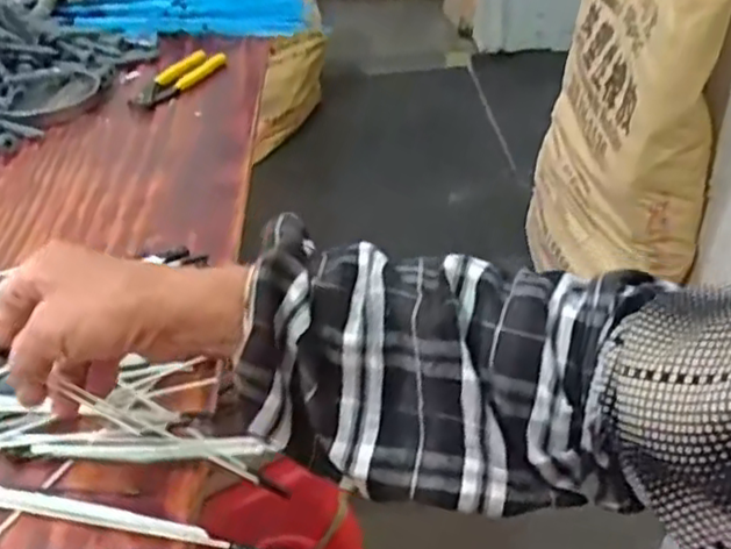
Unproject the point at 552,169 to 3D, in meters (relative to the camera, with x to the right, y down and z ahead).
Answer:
(0.401, -0.226, 1.675)

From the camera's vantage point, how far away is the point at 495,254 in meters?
2.301

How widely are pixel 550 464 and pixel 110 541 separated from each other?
0.811 ft

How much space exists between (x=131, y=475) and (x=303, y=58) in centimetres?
203.9

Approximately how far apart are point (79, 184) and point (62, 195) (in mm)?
24

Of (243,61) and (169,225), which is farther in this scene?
(243,61)

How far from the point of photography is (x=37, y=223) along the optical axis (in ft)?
2.293

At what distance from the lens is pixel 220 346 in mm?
397

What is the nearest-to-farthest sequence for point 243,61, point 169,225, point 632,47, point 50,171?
1. point 169,225
2. point 50,171
3. point 243,61
4. point 632,47

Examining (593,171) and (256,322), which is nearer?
(256,322)

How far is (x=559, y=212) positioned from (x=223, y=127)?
3.065 feet

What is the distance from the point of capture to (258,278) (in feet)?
1.187

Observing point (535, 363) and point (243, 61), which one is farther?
point (243, 61)

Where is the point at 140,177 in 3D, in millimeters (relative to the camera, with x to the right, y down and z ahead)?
(-219, -94, 751)

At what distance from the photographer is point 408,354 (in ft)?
1.201

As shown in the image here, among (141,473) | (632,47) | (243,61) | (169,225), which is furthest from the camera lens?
(632,47)

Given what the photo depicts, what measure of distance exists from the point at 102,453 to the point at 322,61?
213.6 cm

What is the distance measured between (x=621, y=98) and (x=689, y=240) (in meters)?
0.274

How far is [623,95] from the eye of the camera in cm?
130.9

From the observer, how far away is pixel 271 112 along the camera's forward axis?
239.0cm

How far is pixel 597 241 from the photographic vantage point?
4.854 feet

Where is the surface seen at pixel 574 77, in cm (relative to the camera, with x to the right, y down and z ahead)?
(42.2, -39.8, 157.7)

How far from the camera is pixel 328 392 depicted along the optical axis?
14.98 inches
